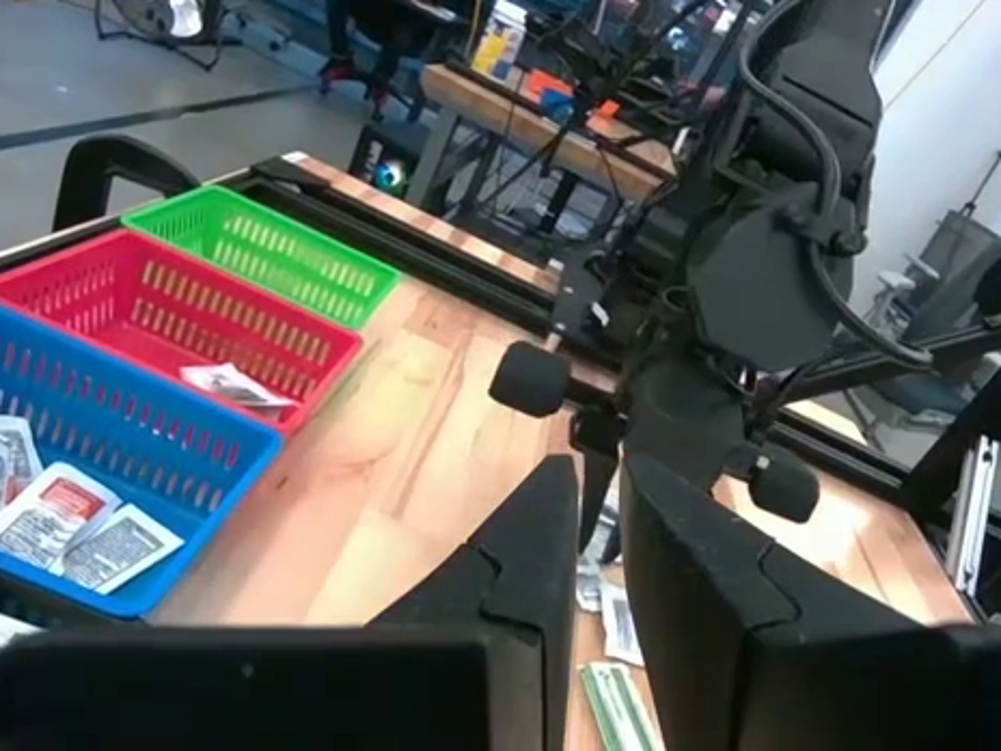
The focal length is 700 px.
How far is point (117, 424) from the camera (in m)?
0.313
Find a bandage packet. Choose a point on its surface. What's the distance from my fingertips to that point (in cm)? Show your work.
Where the fingertips would meet: pixel (602, 491), depth ≈ 11.0 cm
Bandage packet: pixel (65, 503), depth ≈ 28.7 cm
Ahead = object depth - fingertip depth = 28.7 - 11.0 = 17.7 cm
Right of the fingertips ≈ -20.5 cm
Down from the fingertips ≈ 3.7 cm
Straight-line distance = sqrt(ahead^2 + right^2 + down^2) = sqrt(17.7^2 + (-20.5)^2 + 3.7^2) = 27.3 cm
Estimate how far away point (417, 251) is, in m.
0.677
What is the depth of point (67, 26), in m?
3.268
